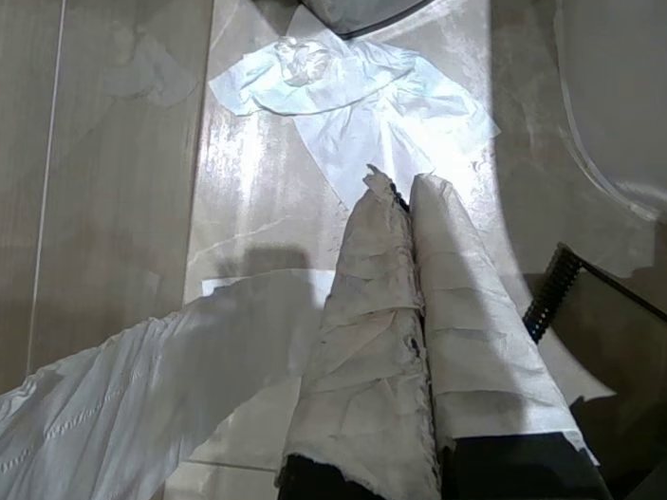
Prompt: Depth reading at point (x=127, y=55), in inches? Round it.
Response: The camera is 16 in from point (x=127, y=55).

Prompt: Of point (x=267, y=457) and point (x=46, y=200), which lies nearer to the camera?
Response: Point (x=46, y=200) sits closer.

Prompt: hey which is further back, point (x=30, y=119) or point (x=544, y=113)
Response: That's point (x=544, y=113).

